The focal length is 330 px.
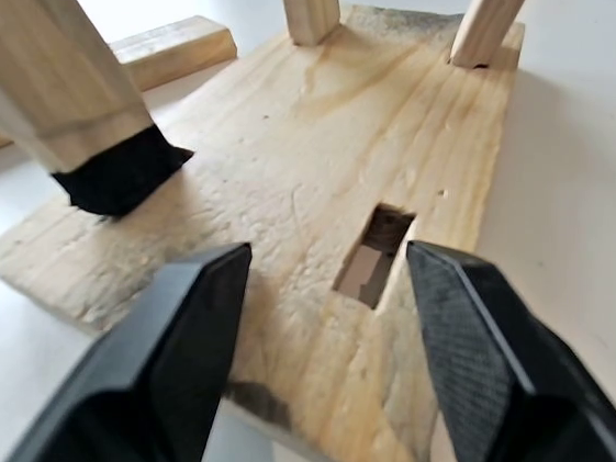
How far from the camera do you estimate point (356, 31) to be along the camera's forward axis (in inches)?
8.48

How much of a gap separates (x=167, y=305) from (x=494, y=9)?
0.649 feet

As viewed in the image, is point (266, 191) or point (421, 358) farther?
point (266, 191)

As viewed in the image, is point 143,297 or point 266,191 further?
point 266,191

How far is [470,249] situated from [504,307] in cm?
5.2

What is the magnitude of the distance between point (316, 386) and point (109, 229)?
0.282ft

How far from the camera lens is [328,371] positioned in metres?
0.08

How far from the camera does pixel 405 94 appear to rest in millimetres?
166

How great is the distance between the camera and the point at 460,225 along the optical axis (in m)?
0.11

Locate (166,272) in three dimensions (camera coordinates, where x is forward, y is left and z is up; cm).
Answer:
(7.1, 3.0, -0.9)

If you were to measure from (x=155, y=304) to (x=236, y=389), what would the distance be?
1.33 inches

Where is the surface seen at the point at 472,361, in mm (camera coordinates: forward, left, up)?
(60, -30, -24)

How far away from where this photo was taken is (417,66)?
18.5cm

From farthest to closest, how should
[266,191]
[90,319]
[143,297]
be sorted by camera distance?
[266,191] > [90,319] > [143,297]

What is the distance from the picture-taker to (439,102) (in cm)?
16.1

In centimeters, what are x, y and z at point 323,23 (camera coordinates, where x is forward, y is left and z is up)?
(20.3, -0.9, 12.4)

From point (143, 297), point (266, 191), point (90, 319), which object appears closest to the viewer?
point (143, 297)

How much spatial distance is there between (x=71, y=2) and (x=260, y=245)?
3.42 inches

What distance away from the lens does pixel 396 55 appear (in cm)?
19.4

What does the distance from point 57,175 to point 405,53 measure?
0.18 m

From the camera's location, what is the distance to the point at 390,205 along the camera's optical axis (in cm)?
11.9

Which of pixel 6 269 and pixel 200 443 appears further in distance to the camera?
pixel 6 269

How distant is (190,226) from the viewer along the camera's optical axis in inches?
4.53
